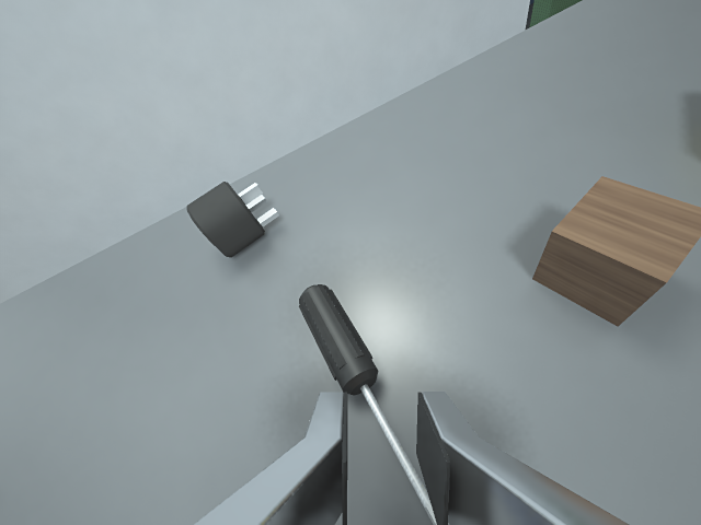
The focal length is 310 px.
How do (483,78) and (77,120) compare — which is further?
(77,120)

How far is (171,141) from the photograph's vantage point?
0.498 m

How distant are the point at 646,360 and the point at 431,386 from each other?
8.9cm

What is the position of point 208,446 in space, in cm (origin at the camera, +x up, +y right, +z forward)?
(-9.4, -7.2, 15.5)

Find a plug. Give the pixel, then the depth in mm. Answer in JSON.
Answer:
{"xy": [230, 217], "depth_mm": 200}

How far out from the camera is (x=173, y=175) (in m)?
0.535

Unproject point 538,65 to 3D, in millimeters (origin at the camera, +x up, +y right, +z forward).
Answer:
(171, 163, 265)

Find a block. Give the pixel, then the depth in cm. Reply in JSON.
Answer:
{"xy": [618, 248], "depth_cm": 11.8}

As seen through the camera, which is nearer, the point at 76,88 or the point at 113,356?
the point at 113,356

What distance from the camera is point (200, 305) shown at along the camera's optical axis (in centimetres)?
21.0

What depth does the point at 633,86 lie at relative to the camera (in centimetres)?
22.0

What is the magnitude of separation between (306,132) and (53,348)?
0.491 meters

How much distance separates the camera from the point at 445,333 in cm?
15.6

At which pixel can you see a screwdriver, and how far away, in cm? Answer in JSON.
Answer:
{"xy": [352, 365], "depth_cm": 13.9}

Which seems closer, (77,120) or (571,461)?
(571,461)

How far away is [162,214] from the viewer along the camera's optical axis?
57.5 cm

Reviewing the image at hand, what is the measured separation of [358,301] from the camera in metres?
0.180

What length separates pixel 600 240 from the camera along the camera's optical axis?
121 millimetres

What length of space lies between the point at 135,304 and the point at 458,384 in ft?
0.751

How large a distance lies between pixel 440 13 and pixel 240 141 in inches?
16.38
